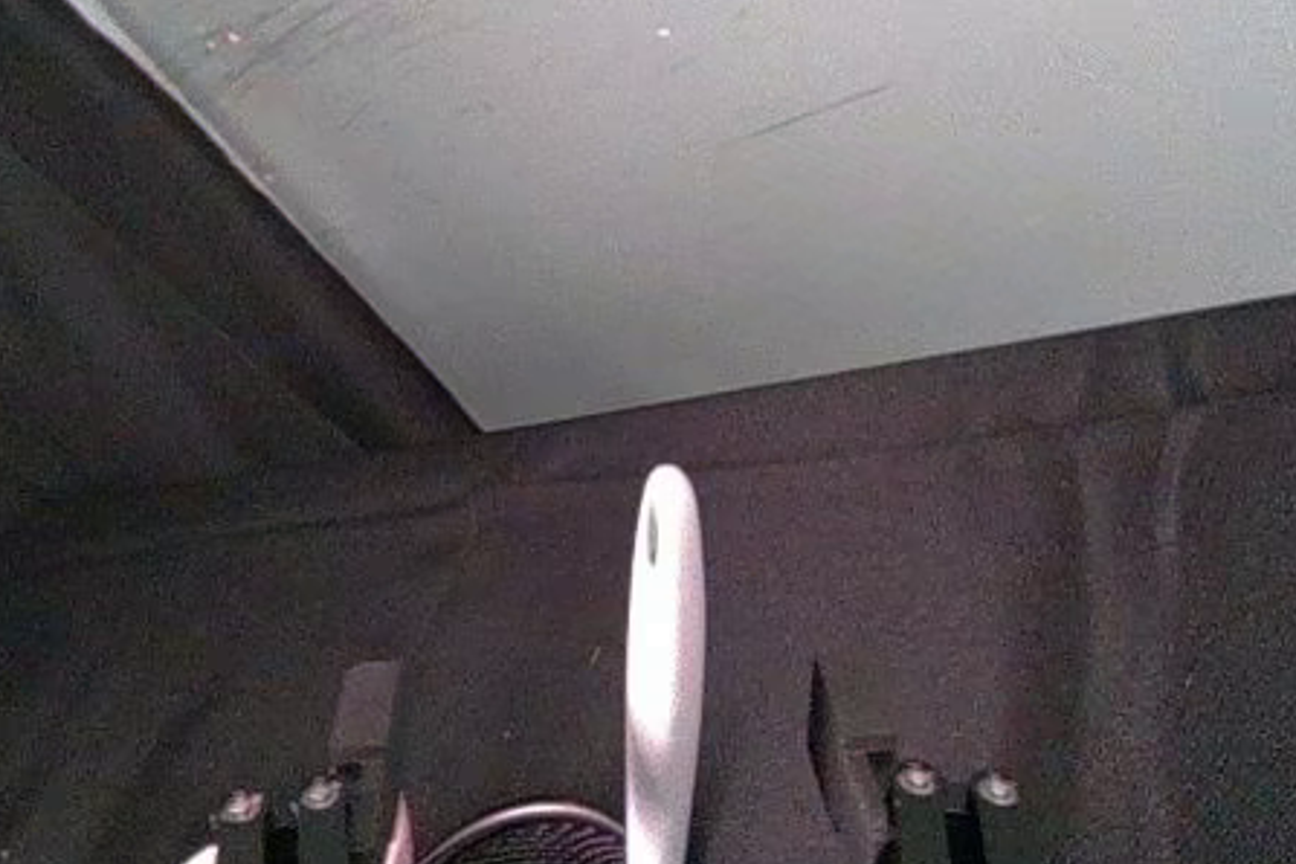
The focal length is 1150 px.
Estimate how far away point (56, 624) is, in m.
0.726
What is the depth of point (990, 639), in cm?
32.1
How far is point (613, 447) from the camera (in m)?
0.486
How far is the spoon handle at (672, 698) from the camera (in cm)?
17.5
